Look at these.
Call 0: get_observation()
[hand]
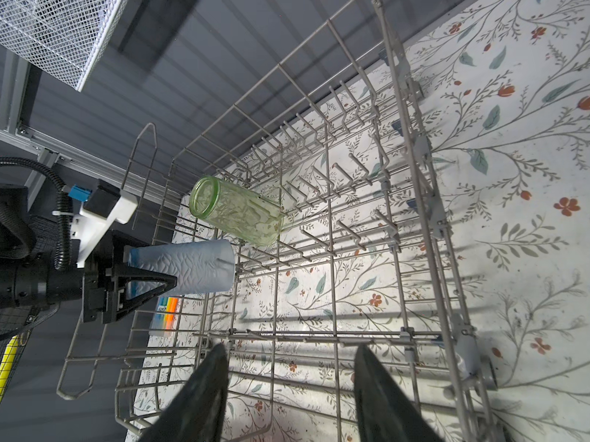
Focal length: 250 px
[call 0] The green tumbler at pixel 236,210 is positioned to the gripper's left.
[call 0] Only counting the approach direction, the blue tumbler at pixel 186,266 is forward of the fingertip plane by 23 centimeters.
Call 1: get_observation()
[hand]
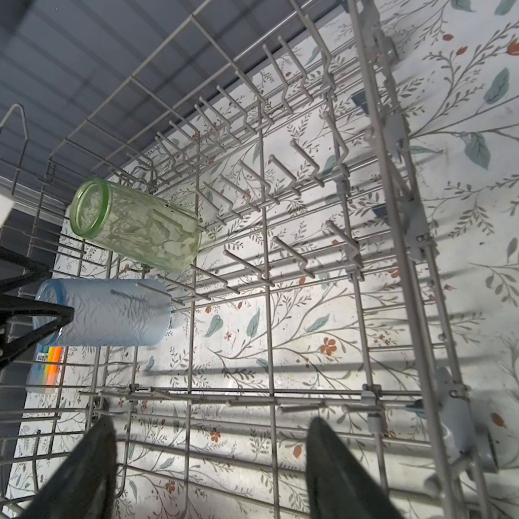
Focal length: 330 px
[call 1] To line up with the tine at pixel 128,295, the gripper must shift left.
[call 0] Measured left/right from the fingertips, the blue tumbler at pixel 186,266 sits 15 centimeters to the left.
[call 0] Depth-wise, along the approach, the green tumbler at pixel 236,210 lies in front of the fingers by 26 centimeters.
